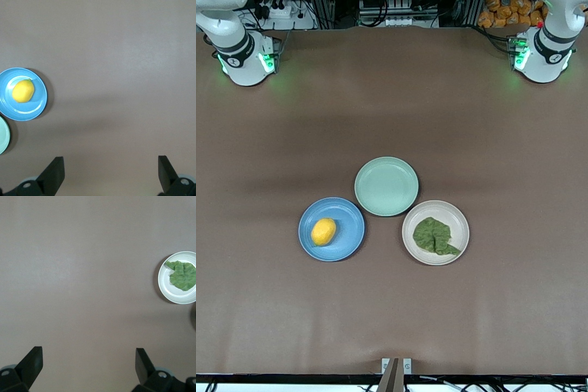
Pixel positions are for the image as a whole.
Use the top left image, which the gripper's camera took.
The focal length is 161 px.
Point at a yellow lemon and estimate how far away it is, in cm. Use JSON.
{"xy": [23, 91], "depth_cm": 54.5}
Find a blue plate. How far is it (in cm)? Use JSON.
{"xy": [35, 109], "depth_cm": 60.3}
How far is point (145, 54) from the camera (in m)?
0.587
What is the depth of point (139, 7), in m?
0.563
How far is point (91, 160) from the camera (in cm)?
64.6
